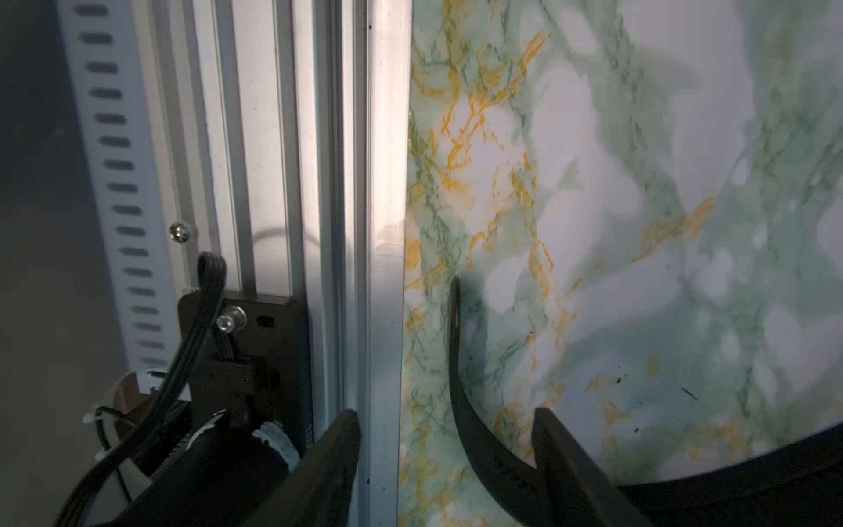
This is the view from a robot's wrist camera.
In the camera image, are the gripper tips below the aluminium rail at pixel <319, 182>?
yes
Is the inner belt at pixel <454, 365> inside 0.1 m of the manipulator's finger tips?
yes
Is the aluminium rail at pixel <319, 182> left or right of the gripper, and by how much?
5.7 cm to the left
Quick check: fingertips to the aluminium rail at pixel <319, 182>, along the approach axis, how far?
7.8 cm
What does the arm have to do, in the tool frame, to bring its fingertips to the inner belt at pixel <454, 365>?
0.9 cm to the right, then 2.3 cm down, then 4.8 cm forward
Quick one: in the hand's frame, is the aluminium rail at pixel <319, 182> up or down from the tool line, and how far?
5.5 cm up
